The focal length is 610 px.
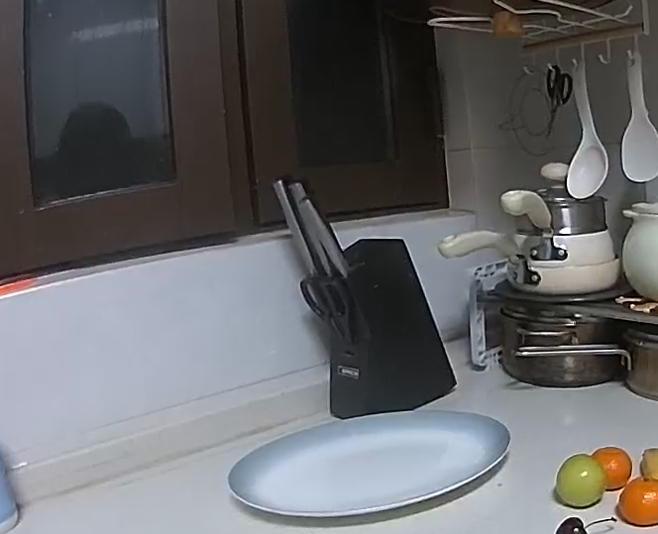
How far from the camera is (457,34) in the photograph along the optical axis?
958 millimetres

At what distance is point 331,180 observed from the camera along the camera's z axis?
0.924 m

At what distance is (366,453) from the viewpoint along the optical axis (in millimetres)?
680

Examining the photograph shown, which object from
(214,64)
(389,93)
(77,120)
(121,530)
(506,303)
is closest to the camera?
(121,530)

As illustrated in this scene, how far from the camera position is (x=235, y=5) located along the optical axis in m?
0.828

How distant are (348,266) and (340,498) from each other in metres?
0.279

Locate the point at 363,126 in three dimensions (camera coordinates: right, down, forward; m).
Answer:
(0.050, -0.224, 0.950)

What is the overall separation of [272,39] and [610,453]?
709 millimetres

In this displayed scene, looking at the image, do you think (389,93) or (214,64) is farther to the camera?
(389,93)

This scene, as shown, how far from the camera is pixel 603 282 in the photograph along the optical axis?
799 millimetres

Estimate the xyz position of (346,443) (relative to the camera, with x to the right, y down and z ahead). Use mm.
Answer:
(19, 207, 697)

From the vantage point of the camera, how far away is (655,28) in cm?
79.3

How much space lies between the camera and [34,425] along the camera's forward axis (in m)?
0.655

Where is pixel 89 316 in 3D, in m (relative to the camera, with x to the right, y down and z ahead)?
(-0.287, 0.050, 0.689)

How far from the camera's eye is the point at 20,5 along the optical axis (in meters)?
0.659

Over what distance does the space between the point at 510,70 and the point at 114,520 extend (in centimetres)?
87.5

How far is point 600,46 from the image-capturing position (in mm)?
790

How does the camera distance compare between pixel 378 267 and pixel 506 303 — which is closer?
pixel 378 267

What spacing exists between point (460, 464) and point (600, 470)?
16.5cm

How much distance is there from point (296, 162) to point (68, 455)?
509 mm

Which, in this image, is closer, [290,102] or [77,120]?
[77,120]

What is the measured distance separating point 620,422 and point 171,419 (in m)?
0.565

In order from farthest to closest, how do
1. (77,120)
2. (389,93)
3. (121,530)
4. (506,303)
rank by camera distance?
(389,93), (506,303), (77,120), (121,530)
